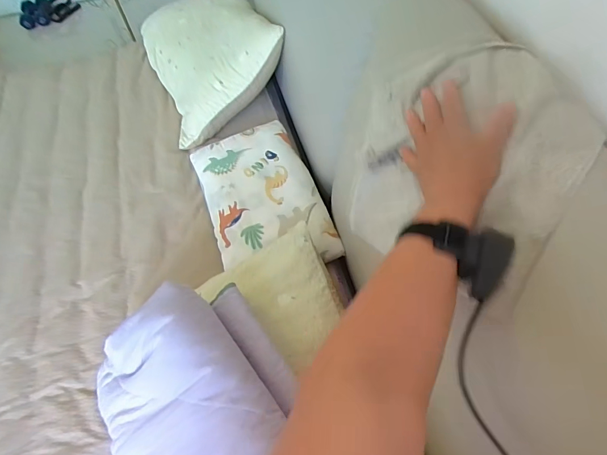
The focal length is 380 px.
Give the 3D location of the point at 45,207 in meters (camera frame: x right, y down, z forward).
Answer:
(-0.680, -0.053, 1.010)

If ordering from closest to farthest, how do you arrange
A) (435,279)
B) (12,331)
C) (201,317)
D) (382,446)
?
1. (382,446)
2. (435,279)
3. (201,317)
4. (12,331)

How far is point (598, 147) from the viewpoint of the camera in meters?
0.38

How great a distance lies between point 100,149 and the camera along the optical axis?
110.8 centimetres

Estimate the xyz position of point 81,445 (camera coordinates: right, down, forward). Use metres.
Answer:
(-0.416, 0.408, 0.718)

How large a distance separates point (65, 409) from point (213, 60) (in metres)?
0.94

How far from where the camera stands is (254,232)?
87.3 centimetres

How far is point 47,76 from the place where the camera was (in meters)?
1.34

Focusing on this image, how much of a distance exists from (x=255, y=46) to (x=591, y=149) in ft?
2.87

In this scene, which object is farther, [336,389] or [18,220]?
[18,220]

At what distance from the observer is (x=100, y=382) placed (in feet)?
2.09

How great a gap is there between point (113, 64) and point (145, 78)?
18.2 centimetres

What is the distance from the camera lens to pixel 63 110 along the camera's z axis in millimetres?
1240

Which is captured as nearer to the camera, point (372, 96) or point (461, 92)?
point (461, 92)

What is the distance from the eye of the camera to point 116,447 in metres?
0.58

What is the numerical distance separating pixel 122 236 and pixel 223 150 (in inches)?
13.27

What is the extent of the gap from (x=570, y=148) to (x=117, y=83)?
1.35 m

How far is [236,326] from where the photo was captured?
612 mm

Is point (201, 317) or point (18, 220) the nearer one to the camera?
point (201, 317)

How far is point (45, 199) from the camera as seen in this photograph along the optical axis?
1.02 metres

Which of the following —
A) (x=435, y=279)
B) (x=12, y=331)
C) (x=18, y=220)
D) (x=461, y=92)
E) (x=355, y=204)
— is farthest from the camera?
(x=18, y=220)

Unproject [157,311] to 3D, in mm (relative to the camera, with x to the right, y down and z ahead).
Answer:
(-208, 120, 544)

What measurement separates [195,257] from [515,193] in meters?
0.71
